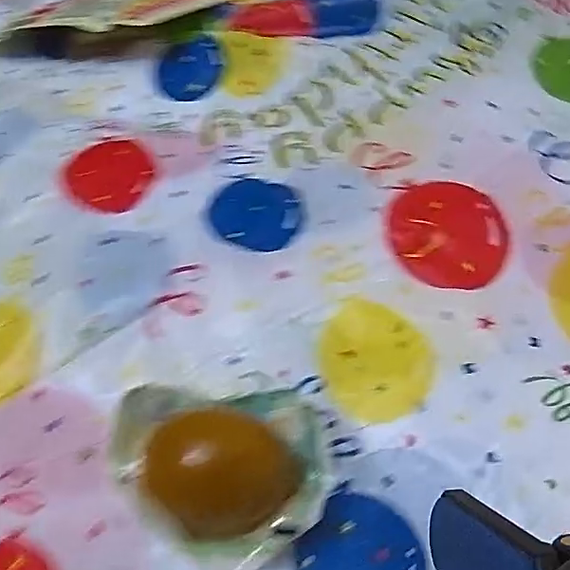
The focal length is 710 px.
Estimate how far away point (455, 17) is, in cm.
28.2
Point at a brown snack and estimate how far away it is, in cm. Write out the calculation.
Position in the image: (221, 472)
Edges: (166, 419), (267, 520)
Span in the image = √((267 − 166)² + (520 − 419)²) = 143 px
True span ≈ 4.1 cm
Distance from the camera = focal length × true span / span in the image = 710 × 4.1 / 143 = 20.4 cm
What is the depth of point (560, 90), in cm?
24.5
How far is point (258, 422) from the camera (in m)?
0.20
